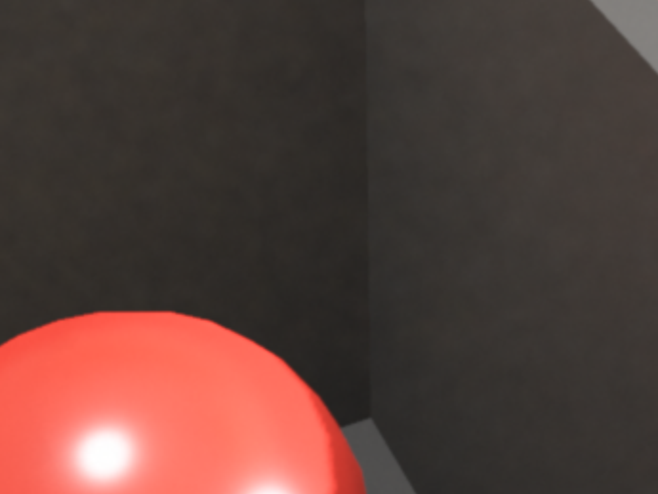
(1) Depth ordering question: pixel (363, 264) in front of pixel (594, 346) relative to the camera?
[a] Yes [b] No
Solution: b
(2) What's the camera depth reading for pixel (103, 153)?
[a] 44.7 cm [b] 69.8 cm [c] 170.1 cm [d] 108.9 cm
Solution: a
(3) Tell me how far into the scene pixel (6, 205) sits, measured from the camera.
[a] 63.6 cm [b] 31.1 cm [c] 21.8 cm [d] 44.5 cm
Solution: d
